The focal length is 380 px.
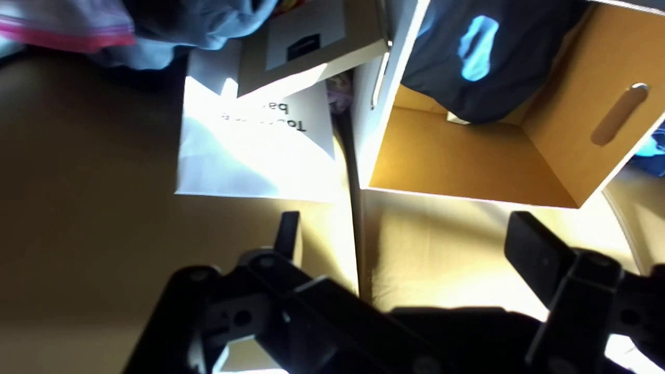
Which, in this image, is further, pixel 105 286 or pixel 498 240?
pixel 498 240

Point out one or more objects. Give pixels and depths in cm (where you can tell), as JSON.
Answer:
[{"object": "dark garment", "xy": [483, 62], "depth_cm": 61.3}, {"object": "smaller carton", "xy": [291, 56]}]

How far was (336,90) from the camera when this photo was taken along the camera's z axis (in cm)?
65.8

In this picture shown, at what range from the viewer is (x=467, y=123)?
747 mm

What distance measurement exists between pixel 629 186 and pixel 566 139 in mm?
342

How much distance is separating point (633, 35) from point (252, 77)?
562 millimetres

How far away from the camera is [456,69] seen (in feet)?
2.077

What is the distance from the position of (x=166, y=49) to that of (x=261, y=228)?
0.274 m

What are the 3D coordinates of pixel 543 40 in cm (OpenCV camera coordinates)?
(32.6, -23.1, 59.7)

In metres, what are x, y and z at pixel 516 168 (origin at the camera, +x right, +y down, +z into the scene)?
(0.331, -0.035, 0.694)

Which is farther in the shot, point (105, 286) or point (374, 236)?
point (374, 236)

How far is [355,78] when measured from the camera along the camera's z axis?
0.642m

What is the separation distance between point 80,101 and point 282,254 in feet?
1.919

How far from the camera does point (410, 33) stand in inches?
16.48

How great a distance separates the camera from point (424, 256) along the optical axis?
0.580m

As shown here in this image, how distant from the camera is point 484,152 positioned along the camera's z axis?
0.701 m

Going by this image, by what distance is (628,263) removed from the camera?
2.396 feet
